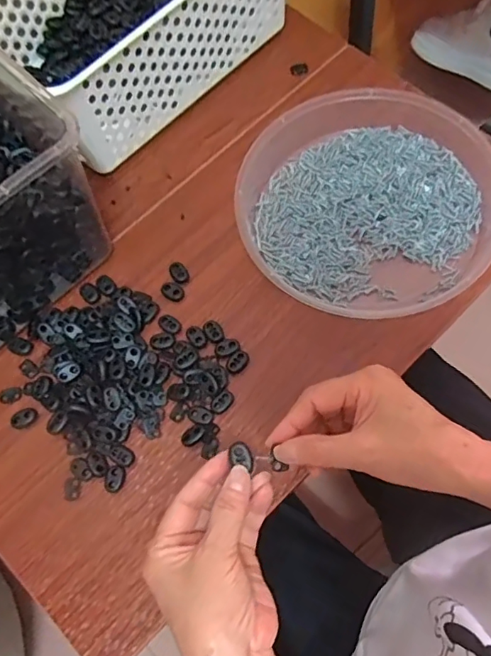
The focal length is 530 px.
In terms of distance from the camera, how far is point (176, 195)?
550 millimetres

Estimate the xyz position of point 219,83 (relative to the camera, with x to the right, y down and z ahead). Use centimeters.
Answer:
(-2.5, -25.4, 59.8)

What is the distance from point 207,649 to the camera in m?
0.270

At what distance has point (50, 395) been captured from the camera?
0.457 meters

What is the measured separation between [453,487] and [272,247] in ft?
0.905

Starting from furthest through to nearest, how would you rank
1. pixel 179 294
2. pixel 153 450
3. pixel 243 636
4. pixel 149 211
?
pixel 149 211 > pixel 179 294 > pixel 153 450 > pixel 243 636

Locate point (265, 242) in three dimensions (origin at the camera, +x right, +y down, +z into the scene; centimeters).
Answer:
(2.0, -7.6, 50.0)

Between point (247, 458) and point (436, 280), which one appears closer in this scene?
point (247, 458)

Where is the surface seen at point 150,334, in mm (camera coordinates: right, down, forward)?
(-84, 8, 480)

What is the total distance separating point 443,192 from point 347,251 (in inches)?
4.24

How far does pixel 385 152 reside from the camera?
1.721ft

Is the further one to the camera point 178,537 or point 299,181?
point 299,181

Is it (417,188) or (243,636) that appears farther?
(417,188)

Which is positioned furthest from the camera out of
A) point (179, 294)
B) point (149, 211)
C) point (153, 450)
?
point (149, 211)

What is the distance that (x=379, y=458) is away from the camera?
30.1cm

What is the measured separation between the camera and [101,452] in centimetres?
43.5

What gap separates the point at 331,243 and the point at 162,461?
0.805ft

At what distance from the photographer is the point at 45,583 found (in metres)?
0.402

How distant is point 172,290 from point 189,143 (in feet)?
0.572

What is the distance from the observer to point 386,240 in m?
0.484

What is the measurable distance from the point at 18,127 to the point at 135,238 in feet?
0.439

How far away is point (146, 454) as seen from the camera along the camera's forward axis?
438 millimetres

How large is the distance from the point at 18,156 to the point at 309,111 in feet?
0.879
